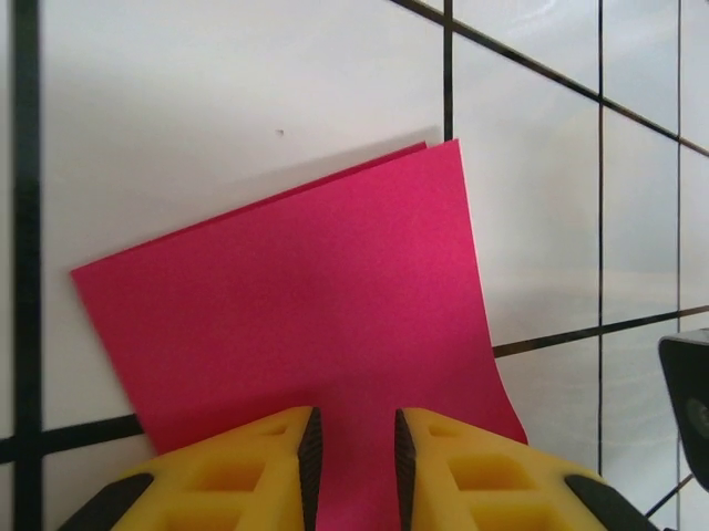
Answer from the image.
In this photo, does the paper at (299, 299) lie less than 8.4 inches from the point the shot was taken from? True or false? true
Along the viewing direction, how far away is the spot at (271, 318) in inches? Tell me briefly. 3.7 inches, roughly.
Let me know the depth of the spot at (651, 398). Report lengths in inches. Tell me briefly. About 8.9 inches.
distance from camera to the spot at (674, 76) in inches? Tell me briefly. Close to 9.6 inches.
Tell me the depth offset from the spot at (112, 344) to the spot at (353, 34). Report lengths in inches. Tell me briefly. It's 1.3 inches deeper.
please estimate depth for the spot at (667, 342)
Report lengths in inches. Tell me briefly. Roughly 4.7 inches.
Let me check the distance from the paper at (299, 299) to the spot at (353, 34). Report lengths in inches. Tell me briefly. My estimate is 2.6 inches.
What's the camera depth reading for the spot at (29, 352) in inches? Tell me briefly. 2.7 inches, roughly.
